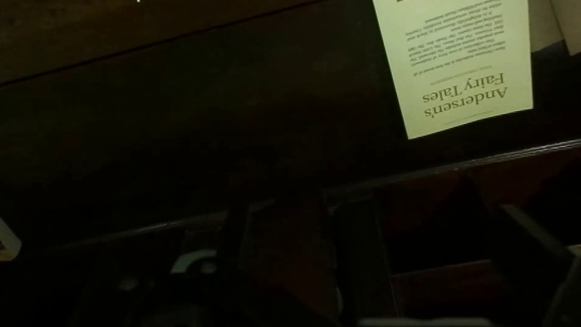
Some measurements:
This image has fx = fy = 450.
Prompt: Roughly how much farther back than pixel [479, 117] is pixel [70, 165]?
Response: About 2.8 inches further away.

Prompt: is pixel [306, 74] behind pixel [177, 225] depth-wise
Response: No.

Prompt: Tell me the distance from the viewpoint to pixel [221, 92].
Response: That's 18.8 inches.

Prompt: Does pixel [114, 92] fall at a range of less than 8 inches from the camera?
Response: No.

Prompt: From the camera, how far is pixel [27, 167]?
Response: About 21.0 inches.

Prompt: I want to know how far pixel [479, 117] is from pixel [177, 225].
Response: It comes to 15.1 inches.

